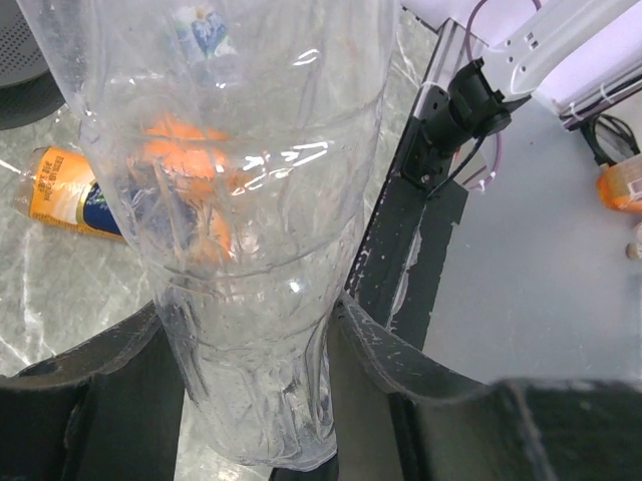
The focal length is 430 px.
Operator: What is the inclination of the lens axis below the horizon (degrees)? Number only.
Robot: 56
